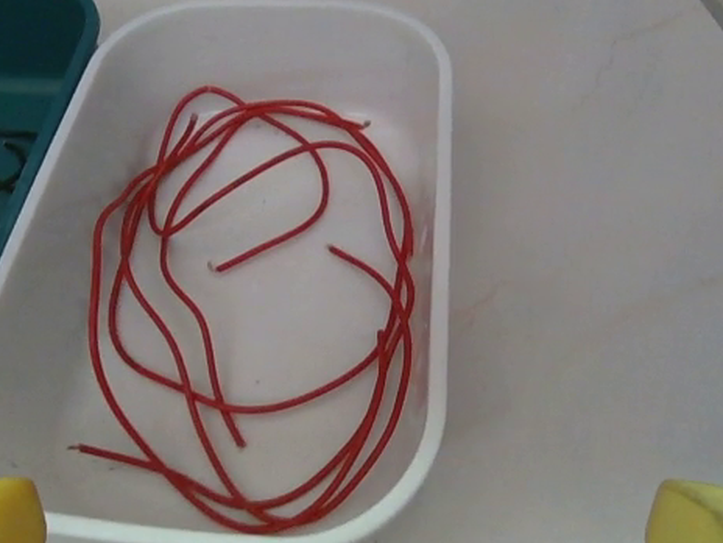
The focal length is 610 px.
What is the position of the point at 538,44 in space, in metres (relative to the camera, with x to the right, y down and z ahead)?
(0.104, -0.134, 0.370)

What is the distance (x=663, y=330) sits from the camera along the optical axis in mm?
271

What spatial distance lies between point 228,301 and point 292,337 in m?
0.036

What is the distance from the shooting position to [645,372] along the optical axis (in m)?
0.261

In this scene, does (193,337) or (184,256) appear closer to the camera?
(193,337)

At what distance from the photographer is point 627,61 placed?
36.1 cm

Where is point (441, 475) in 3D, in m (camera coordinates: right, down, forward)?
(0.031, 0.080, 0.239)

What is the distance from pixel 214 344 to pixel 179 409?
0.106ft

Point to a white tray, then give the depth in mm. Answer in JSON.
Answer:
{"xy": [441, 233], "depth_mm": 223}

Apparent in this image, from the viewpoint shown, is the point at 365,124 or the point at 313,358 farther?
the point at 365,124

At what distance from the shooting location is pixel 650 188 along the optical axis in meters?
0.312

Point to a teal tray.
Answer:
(74, 38)

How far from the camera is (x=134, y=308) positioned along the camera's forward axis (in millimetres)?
278

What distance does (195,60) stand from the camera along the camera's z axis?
1.028 ft

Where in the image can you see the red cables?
(259,250)

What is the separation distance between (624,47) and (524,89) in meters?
0.070

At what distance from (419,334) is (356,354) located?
0.029 metres

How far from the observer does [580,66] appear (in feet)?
1.180

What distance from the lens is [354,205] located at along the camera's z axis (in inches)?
12.04

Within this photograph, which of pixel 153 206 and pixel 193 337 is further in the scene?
pixel 153 206
